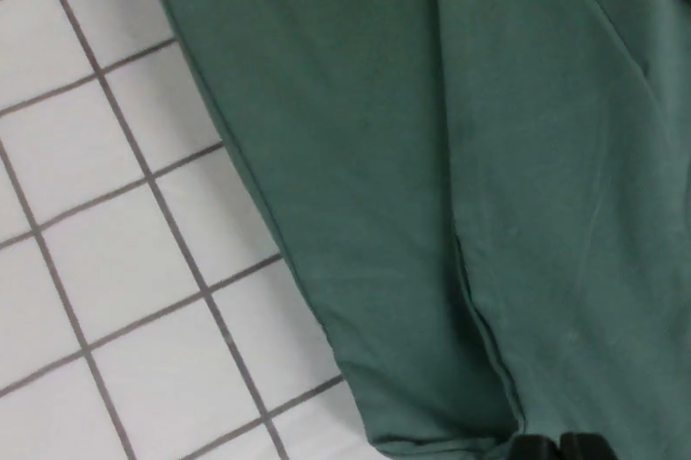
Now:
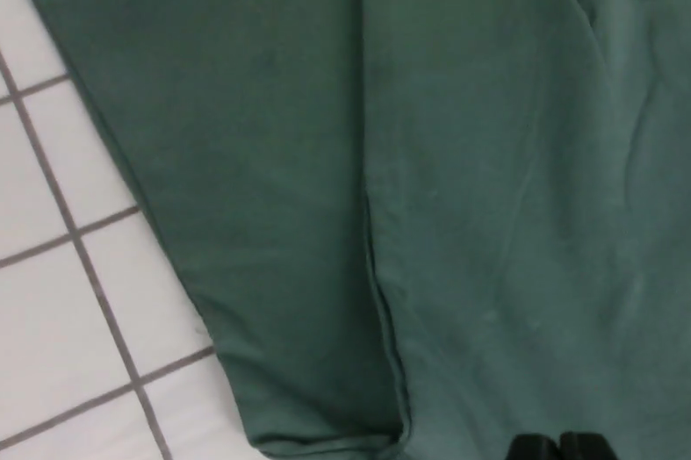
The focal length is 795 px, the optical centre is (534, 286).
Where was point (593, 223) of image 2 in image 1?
[658, 249]
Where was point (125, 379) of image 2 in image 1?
[256, 414]
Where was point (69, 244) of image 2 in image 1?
[201, 301]
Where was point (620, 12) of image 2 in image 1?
[668, 61]
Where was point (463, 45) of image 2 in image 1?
[530, 100]
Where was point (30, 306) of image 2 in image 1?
[172, 352]
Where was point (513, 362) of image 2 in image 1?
[595, 378]
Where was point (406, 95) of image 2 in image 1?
[484, 147]
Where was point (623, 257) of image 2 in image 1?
[688, 278]
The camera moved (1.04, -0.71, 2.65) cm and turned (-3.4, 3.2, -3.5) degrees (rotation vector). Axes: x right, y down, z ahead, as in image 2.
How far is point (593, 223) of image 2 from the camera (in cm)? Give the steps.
Same point in image 1: (658, 249)
Lens distortion: small
Without the rotation = (658, 249) rotated by (3.4, -3.2, 3.5) degrees = (617, 208)
Shift in x = 617 - 593 = 24 px
Pixels from centre = 617 - 534 = 83 px
Depth = (focal length × move right - pixels from centre × move ahead) / shift = (795 × 1.04 - 83 × 2.65) / 24 = (826.8 - 219.95) / 24 = 606.85 / 24 = 25.3 cm
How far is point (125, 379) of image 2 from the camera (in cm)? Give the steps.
Same point in image 1: (256, 414)
Lens distortion: small
Without the rotation = (256, 414) rotated by (3.4, -3.2, 3.5) degrees = (201, 349)
Shift in x = 201 - 125 = 76 px
Pixels from centre = 201 - 534 = -333 px
Depth = (focal length × move right - pixels from centre × move ahead) / shift = (795 × 1.04 - (-333) × 2.65) / 76 = (826.8 - (-882.45)) / 76 = 1709.25 / 76 = 22.5 cm
